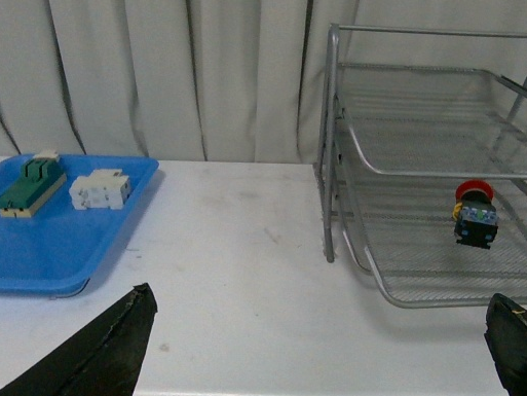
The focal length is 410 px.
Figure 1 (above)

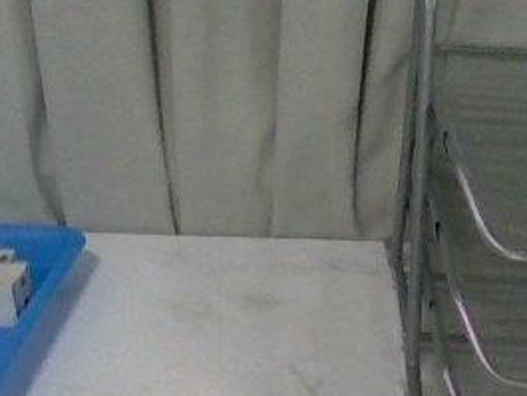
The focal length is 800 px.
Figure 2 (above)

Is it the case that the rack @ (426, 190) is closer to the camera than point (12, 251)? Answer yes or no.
Yes.
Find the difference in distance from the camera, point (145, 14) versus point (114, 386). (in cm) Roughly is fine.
12 cm.
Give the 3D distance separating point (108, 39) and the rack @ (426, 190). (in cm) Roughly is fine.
30 cm.
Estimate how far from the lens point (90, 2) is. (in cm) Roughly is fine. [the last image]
65 cm.
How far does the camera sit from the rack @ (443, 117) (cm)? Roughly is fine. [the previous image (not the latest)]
67 cm.
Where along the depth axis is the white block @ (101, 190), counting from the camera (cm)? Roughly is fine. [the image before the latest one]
59 cm.
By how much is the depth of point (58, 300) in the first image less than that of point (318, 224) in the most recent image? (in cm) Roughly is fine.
28 cm.
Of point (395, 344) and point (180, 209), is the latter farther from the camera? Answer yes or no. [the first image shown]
Yes.
